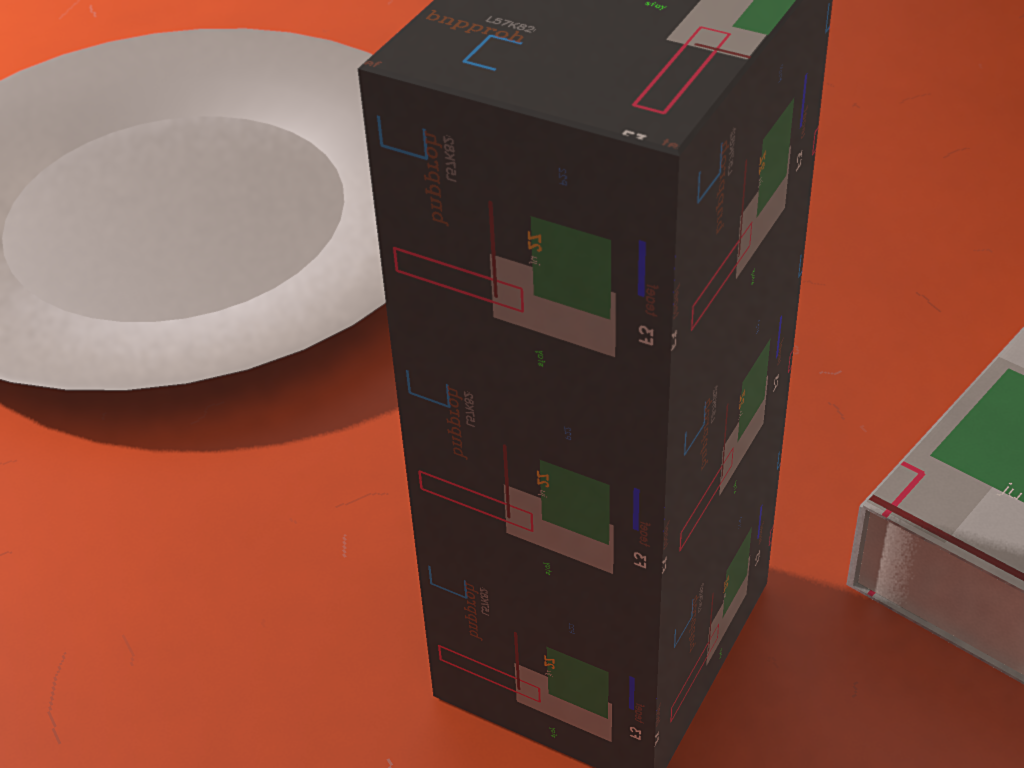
Measure how far point 722,249 and point 511,660 are from each other. (in cm) Tell me briefly.
Around 13.8 cm, point to point.
From this vantage point, how far off is point 306,527? (in cm) Tell me briefly.
48.0 cm.
How far is the plate at 182,208 located from point 433,376? (in cm) Tell me briefly.
My estimate is 28.1 cm.
Is the distance from the camera to point 385,261 smaller than the distance from the camera to the plate at 182,208? Reply YES or NO.
YES
please estimate depth for point 511,660
(in cm) Tell me briefly.
Around 40.0 cm.
Compute the depth of point 722,249 in camera coordinates. (in cm) Tell me briefly.
That's 31.2 cm.
